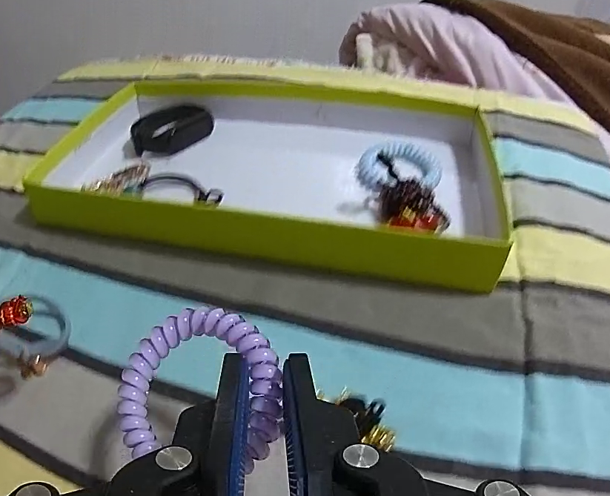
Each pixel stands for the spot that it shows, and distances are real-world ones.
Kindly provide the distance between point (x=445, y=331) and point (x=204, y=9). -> 125.3 centimetres
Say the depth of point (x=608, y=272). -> 22.1 centimetres
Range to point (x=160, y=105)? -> 35.2 centimetres
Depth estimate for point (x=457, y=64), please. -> 53.6 centimetres
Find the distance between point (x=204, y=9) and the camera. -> 116.4 centimetres
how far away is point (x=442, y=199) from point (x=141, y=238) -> 18.0 centimetres
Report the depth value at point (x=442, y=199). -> 27.2 centimetres
